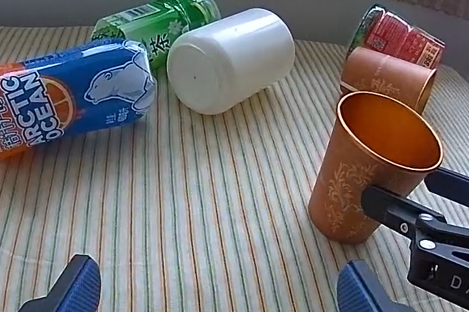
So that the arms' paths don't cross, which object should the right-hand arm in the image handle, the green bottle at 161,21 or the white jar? the white jar
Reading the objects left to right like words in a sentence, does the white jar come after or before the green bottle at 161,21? after
